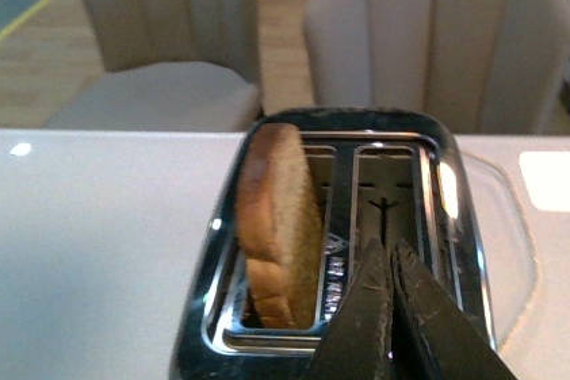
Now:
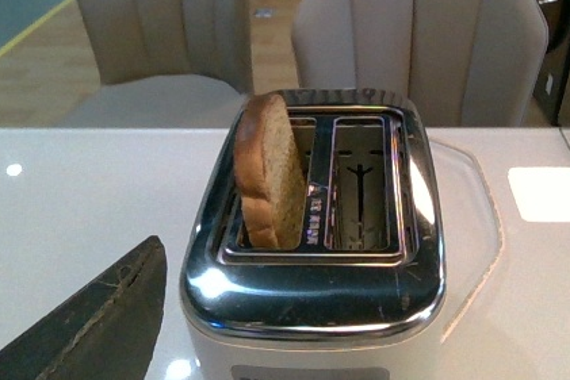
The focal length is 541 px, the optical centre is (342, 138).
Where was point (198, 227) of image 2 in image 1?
[192, 299]
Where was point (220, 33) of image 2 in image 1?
[227, 19]
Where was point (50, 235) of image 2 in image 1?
[39, 255]
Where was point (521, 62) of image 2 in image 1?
[549, 57]
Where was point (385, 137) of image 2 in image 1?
[415, 171]
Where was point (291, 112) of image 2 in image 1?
[306, 139]
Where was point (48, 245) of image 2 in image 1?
[36, 266]
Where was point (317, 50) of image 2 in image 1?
[330, 42]
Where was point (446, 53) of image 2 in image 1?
[467, 45]
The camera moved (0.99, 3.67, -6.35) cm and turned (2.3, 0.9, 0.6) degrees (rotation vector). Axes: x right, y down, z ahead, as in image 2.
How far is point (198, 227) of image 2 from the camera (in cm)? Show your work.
Same point in image 1: (192, 299)
Lens distortion: small
Corrected for the turn = (192, 299) rotated by (-2.3, -0.9, -0.6) degrees = (183, 325)
Shift in y = 325 − 227 = 98 px
Pixels from centre = 325 − 138 = 187 px
Depth = (focal length × move down − pixels from centre × move ahead) / shift = (541 × 3.67 − 187 × (-6.35)) / 98 = (1985.47 − (-1187.45)) / 98 = 3172.92 / 98 = 32.4 cm
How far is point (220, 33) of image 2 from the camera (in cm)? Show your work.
Same point in image 1: (227, 19)
Lens distortion: small
Corrected for the turn = (227, 19) rotated by (-2.3, -0.9, -0.6) degrees = (218, 42)
Shift in y = 42 − 33 = 9 px, too small to triangulate
Estimated depth ≈ 136.2 cm
